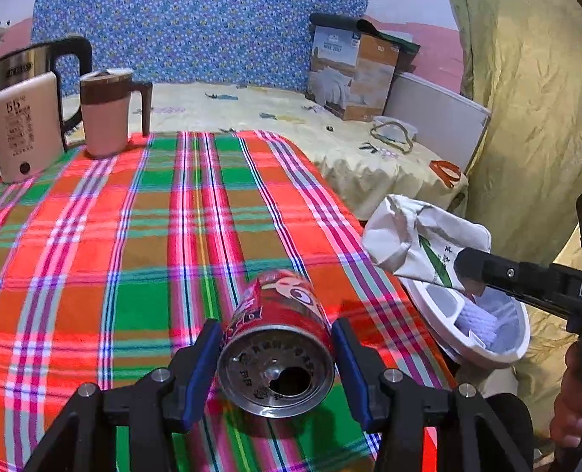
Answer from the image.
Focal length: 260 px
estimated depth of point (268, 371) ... 0.095 m
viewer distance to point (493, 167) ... 0.823 m
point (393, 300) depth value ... 0.227 m
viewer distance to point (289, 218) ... 0.285 m
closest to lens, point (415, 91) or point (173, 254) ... Point (173, 254)
